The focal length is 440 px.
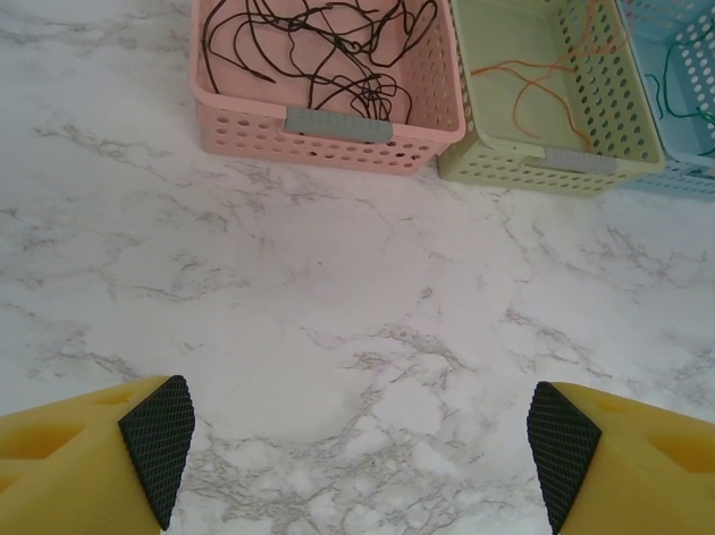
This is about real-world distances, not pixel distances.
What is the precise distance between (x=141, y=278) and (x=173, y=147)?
11.3 cm

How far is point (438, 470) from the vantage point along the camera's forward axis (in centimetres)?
34.3

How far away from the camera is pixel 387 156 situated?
1.242 ft

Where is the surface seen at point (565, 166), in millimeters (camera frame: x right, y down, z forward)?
(183, -89, 386)

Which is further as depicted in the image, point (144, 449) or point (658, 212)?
point (658, 212)

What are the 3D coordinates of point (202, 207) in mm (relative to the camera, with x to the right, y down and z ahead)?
(-123, -48, 351)

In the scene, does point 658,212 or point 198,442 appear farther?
point 658,212

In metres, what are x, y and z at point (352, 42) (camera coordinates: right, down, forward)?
(-0.005, -0.228, 0.444)

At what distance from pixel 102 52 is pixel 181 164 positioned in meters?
0.12

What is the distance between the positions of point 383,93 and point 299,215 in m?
0.16

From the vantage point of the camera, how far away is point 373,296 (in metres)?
0.37

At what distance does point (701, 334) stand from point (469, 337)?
0.29 m

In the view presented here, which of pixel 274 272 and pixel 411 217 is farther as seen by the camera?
pixel 411 217

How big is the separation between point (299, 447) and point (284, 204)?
0.630 ft

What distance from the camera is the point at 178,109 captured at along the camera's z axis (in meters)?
0.37

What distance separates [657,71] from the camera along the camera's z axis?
23.99 inches

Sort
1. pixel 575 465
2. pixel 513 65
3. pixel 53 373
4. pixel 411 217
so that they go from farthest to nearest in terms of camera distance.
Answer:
pixel 513 65, pixel 411 217, pixel 53 373, pixel 575 465

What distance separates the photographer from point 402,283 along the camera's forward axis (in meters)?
0.39

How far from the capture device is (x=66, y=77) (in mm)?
351

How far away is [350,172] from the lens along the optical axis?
40.4 centimetres

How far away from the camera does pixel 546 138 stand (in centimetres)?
49.6

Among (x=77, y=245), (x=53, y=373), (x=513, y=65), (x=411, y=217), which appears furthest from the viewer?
(x=513, y=65)

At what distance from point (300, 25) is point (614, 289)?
1.372 ft
